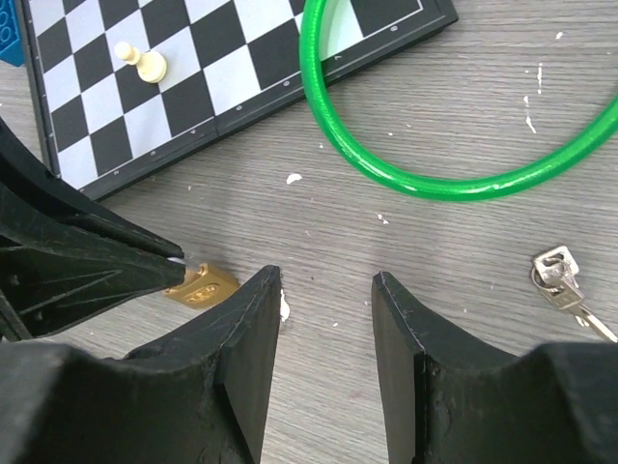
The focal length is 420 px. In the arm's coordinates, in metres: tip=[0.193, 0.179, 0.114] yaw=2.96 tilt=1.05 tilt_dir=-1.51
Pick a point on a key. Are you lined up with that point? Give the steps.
Key: at (561, 278)
Where the gripper would land if lowered vertically: (395, 282)
Gap right in the image ≈ 0.086 m
Gap up in the image ≈ 0.002 m
Image right, in the arm's axes = (cos(yaw), sin(yaw)) = (cos(2.96), sin(2.96)) = (-0.984, 0.181)
Image up, in the arm's axes = (-sin(yaw), cos(yaw)) = (-0.181, -0.984)
Move = gap right × image right + gap up × image up = 0.086 × (-0.984, 0.181) + 0.002 × (-0.181, -0.984) = (-0.085, 0.014) m
Target = tip + move = (0.193, 0.179) + (-0.085, 0.014) = (0.108, 0.193) m
Length of the move = √((-0.085)² + 0.014²) = 0.086 m
Lined up (within 0.02 m)? 0.086 ≥ 0.02, so no
